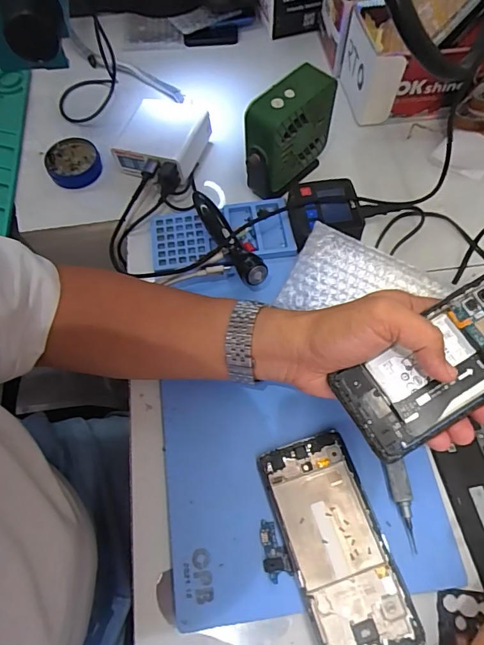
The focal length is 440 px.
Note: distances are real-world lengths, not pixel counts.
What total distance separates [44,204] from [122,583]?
448 millimetres

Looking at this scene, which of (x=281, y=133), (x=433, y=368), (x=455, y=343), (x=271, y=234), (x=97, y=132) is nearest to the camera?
(x=433, y=368)

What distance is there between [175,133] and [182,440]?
1.159ft

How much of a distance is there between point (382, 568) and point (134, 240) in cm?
38.8

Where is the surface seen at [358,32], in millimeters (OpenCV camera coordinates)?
(135, -337, 508)

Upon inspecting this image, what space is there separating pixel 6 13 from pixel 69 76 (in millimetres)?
263

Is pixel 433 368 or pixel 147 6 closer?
pixel 433 368

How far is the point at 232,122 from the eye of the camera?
28.06 inches

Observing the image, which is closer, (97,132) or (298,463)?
(298,463)

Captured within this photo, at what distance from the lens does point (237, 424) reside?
381 mm

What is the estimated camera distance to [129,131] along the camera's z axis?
545 millimetres

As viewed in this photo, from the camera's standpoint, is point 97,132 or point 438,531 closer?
point 438,531

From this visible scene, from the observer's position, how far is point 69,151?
52.8cm

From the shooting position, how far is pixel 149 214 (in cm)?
48.7

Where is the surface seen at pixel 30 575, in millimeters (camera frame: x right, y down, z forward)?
(-167, 199, 344)

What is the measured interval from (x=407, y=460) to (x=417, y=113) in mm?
417

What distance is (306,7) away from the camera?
1.960 feet

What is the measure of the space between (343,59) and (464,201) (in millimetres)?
230

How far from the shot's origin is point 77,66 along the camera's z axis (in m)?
0.620

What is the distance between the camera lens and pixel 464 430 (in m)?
0.295

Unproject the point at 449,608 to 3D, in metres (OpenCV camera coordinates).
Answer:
(0.156, 0.216, 0.330)

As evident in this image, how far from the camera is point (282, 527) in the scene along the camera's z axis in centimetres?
34.6

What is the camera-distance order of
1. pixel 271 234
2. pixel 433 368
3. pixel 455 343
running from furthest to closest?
pixel 271 234
pixel 455 343
pixel 433 368
